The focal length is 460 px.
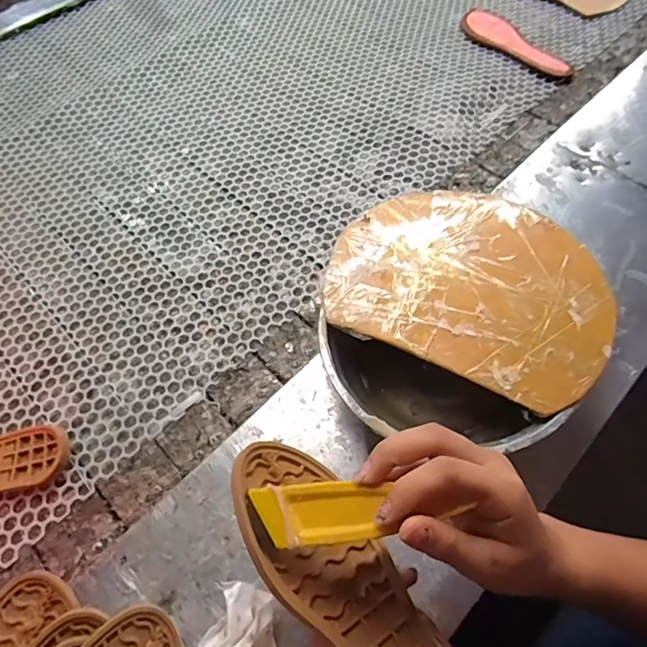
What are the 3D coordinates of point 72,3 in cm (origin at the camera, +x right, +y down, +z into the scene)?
(-46.7, -59.5, 85.2)

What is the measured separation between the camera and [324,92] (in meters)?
0.707

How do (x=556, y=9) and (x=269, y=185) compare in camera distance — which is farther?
(x=556, y=9)

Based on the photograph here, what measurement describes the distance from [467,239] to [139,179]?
0.454 meters

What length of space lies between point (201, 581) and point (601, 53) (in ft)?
2.981

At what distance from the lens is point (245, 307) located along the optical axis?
1.695 feet

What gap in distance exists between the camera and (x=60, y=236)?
0.583 m

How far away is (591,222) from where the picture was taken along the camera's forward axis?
516mm

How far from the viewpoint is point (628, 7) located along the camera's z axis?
0.783m

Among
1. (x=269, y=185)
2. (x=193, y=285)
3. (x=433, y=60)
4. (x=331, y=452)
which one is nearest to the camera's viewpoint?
(x=331, y=452)

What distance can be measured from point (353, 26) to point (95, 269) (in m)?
0.608

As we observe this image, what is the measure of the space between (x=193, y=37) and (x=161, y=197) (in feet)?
1.250

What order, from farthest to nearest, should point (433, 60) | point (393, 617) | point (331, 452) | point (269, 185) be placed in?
1. point (433, 60)
2. point (269, 185)
3. point (331, 452)
4. point (393, 617)

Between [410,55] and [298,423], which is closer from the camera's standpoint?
[298,423]

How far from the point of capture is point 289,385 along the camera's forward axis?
0.444 metres

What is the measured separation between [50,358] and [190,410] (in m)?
0.175

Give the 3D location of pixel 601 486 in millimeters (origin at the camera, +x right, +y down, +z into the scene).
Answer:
(740, 434, 1213)

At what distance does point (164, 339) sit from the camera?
1.644 feet

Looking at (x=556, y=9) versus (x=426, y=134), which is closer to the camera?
(x=426, y=134)

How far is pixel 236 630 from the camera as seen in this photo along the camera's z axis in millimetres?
321

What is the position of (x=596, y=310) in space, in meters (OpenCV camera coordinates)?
(0.228, -0.011, 0.380)

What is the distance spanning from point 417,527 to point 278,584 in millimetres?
88

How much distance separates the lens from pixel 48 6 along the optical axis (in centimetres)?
84.5
